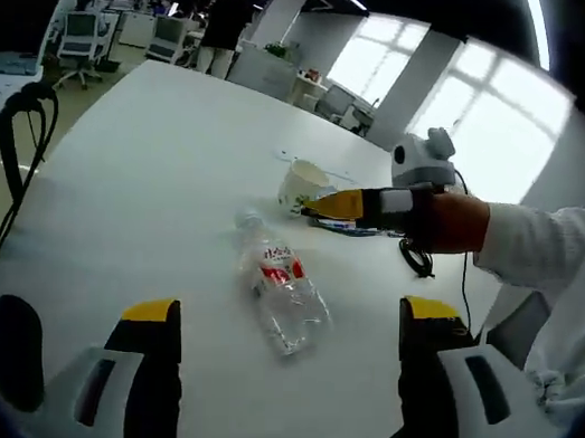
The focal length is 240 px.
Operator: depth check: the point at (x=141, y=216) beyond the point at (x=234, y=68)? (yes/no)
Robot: no
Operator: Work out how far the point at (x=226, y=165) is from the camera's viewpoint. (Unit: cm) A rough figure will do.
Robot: 41 cm
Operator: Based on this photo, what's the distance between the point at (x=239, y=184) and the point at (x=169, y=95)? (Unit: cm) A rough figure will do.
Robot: 38 cm
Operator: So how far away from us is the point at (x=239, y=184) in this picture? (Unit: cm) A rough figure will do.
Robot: 39 cm
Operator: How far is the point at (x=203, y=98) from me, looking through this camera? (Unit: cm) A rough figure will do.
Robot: 59 cm
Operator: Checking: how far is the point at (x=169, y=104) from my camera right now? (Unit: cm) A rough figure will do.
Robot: 47 cm
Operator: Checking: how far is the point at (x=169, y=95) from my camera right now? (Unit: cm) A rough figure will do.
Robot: 50 cm
